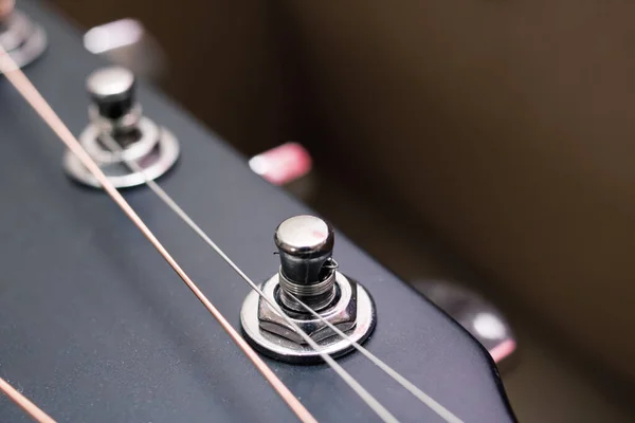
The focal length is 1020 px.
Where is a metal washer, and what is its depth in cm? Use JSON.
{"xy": [304, 349], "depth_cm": 9.8}
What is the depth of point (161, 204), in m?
0.12
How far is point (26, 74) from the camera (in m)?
0.15
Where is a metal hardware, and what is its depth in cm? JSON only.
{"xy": [310, 290], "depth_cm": 9.9}
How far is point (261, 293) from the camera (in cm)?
10.3
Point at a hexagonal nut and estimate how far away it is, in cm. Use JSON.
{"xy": [309, 320], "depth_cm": 10.0}
